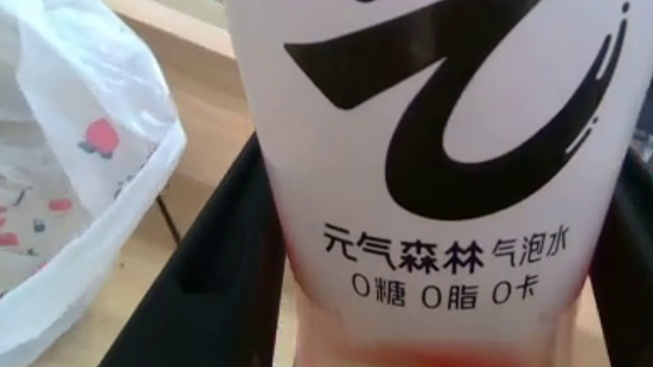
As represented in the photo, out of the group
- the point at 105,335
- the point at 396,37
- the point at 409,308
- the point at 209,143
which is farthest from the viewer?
the point at 209,143

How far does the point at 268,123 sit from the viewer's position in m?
0.081

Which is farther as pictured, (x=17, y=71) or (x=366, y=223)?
(x=17, y=71)

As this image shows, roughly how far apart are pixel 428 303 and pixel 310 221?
2.2 cm

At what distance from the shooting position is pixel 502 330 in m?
0.087

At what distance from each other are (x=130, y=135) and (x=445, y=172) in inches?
13.80

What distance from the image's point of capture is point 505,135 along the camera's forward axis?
2.68 inches

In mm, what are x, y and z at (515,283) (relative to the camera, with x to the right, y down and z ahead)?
(29, 15, 82)

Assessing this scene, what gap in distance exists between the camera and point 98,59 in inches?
13.94

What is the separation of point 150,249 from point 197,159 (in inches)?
5.76

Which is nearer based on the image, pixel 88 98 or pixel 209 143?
pixel 88 98

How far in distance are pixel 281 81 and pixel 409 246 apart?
2.9cm

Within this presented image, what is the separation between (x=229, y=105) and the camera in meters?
0.562

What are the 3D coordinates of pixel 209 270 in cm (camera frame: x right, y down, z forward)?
(-1.7, 1.3, 8.7)

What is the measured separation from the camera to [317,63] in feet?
0.223

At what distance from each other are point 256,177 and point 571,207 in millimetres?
53

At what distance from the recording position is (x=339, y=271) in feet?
0.286

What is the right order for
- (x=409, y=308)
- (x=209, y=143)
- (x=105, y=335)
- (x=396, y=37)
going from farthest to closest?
(x=209, y=143), (x=105, y=335), (x=409, y=308), (x=396, y=37)

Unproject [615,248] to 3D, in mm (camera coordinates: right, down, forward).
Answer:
(49, 11, 88)

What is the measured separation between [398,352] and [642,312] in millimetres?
38

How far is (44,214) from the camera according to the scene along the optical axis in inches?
17.65

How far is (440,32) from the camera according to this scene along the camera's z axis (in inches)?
2.40

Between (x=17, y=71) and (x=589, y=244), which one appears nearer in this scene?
(x=589, y=244)
